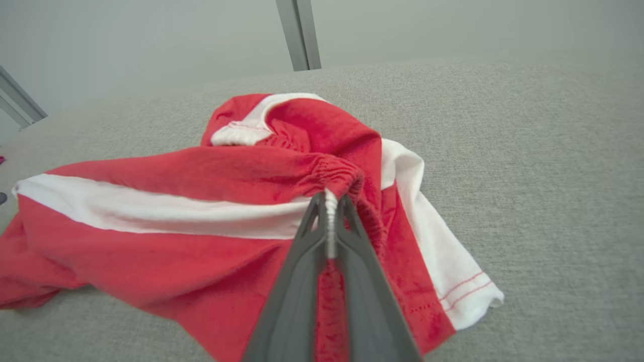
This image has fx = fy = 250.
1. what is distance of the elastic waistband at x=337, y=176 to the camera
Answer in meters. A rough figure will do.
0.10 m.
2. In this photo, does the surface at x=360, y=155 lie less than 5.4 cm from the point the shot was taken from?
No.
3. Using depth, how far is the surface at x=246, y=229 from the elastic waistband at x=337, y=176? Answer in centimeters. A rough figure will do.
5 cm.
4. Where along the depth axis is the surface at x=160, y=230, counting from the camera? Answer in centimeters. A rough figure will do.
13 cm.
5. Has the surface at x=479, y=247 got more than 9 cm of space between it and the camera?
Yes.
